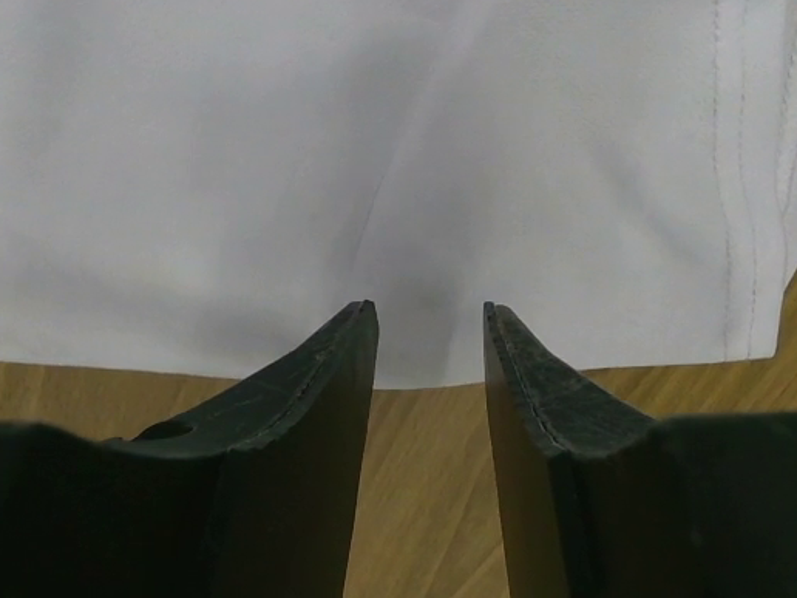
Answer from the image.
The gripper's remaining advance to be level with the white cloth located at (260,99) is 4 cm.
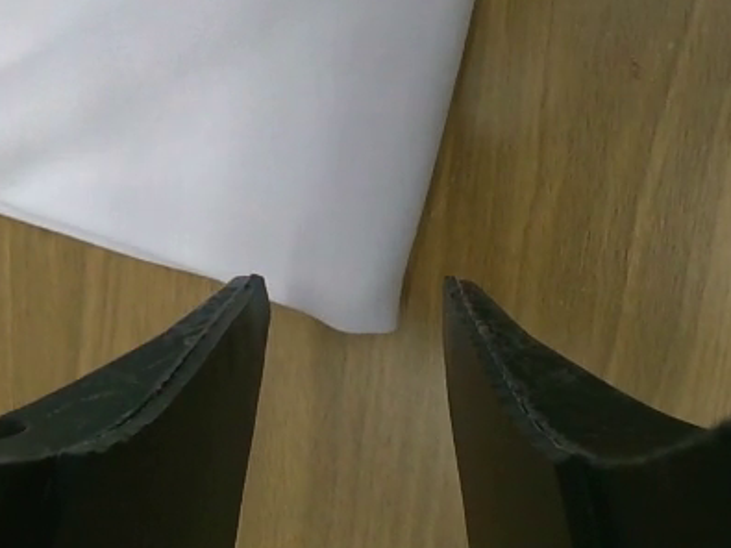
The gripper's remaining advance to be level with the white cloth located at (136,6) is 7 cm.
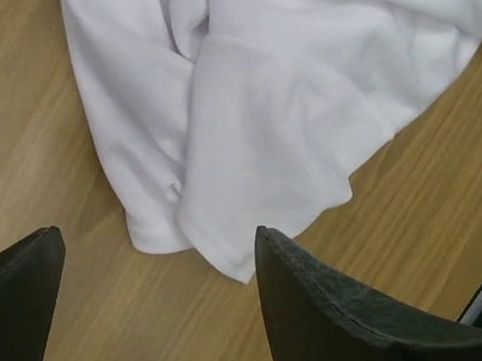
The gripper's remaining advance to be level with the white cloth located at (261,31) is 12 cm.
